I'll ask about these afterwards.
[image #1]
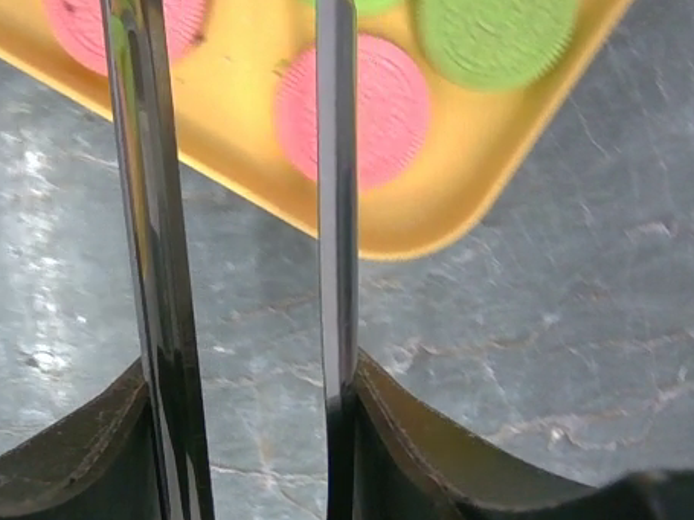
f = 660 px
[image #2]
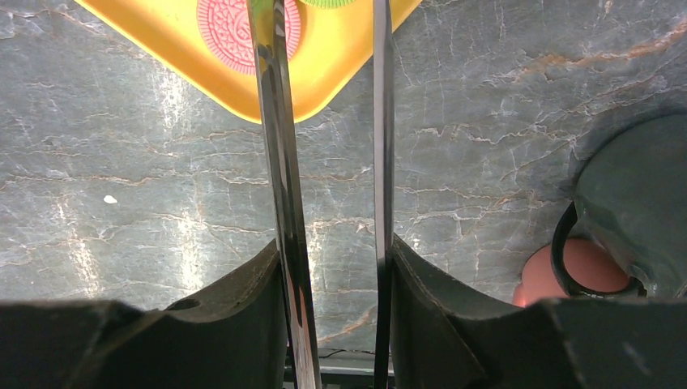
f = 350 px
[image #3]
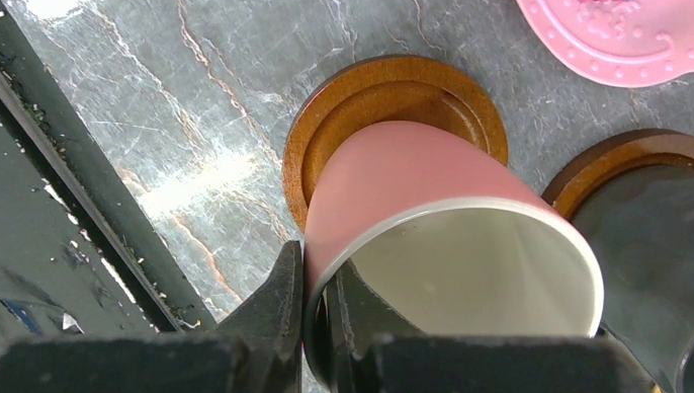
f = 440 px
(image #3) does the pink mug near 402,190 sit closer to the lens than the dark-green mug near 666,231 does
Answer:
yes
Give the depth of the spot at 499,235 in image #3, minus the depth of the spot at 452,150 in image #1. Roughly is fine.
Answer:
-5 centimetres
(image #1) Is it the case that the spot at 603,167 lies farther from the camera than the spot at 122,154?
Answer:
yes
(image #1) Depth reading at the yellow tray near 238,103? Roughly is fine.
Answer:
19 centimetres
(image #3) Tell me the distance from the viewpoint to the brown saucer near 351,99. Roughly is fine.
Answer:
20 centimetres
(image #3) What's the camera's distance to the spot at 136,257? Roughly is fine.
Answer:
23 centimetres
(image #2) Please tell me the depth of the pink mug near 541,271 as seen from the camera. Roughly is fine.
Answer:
25 centimetres
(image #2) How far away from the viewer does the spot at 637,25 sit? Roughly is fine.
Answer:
17 centimetres
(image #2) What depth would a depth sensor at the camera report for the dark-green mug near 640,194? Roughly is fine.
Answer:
18 centimetres
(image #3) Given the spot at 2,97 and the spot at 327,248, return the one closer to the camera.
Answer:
the spot at 327,248
